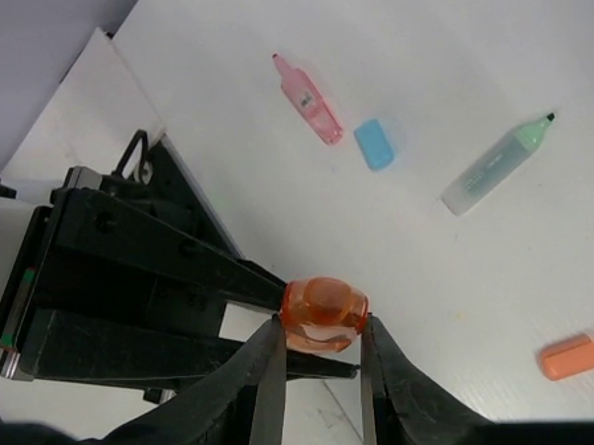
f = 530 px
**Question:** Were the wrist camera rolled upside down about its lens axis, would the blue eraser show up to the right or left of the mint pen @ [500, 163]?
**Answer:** Right

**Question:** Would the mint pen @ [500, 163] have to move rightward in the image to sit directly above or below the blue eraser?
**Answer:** No

